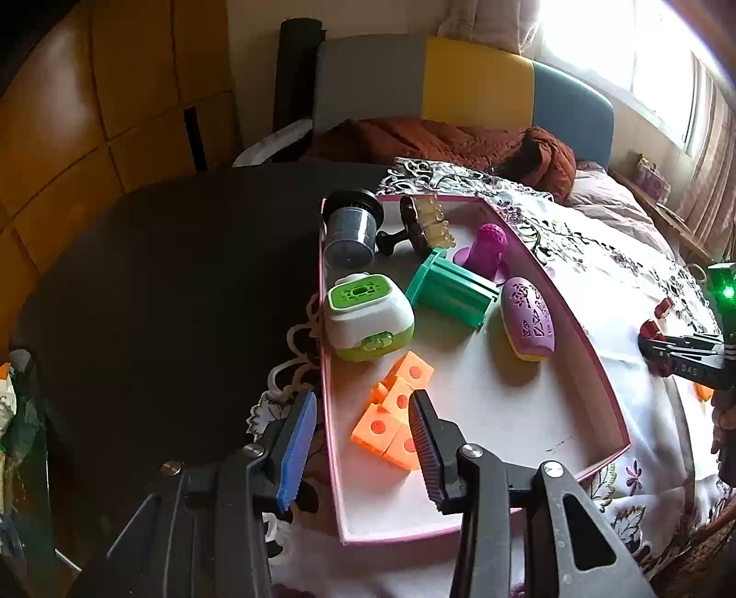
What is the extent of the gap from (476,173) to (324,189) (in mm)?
254

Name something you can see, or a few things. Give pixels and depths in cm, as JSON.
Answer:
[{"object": "orange blocks", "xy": [395, 414], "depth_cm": 14.3}, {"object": "pink tray", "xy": [598, 368], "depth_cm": 14.7}]

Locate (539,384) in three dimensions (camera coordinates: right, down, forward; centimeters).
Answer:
(12.8, 4.6, 17.2)

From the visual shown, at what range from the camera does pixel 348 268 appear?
0.233 meters

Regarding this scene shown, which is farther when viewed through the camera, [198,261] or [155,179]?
[155,179]

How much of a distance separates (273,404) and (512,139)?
0.827 meters

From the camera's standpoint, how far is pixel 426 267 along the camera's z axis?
193 millimetres

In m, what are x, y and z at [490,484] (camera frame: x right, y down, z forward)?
(0.033, 0.042, 0.059)

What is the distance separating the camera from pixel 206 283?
0.806ft

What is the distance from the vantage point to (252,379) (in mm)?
182

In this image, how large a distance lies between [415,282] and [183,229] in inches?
12.85

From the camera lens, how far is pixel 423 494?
132 mm

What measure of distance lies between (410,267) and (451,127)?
0.703m

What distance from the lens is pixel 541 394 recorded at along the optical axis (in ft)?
0.547

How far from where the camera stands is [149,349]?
0.196 m

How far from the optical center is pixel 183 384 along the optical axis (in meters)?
0.177

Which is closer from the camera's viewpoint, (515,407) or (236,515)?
(236,515)

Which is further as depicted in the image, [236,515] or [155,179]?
[155,179]
